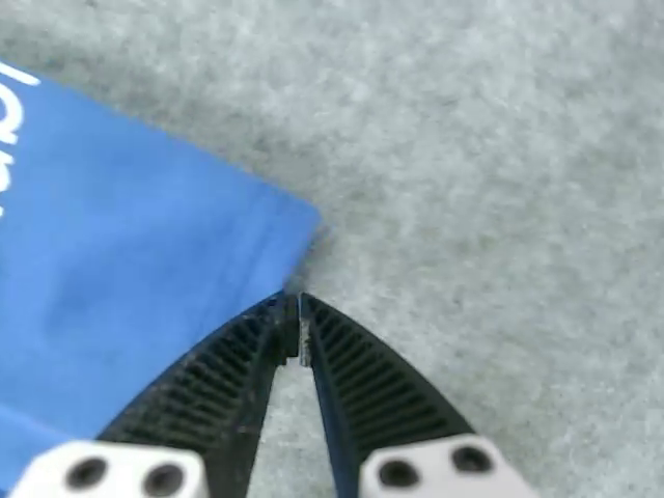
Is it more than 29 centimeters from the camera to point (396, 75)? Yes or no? no
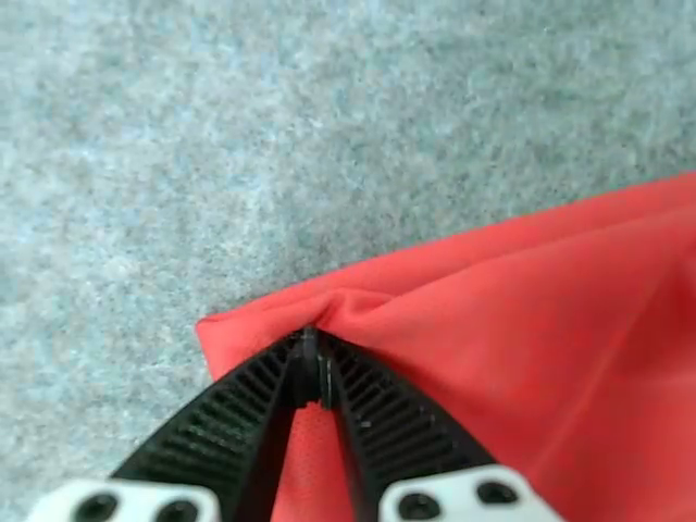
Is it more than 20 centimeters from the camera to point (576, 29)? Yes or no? no
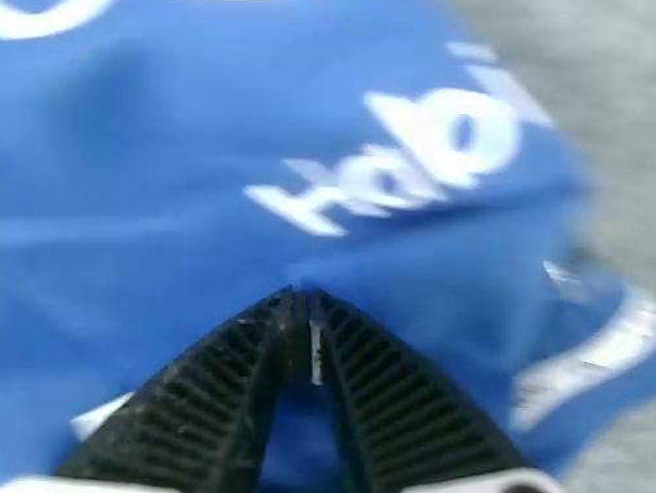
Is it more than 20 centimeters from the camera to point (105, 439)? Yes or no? no
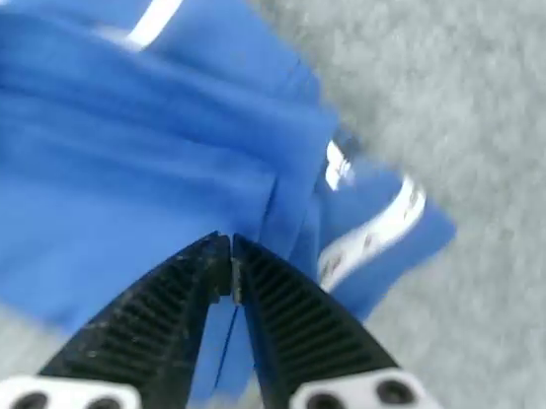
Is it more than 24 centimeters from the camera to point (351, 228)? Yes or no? no
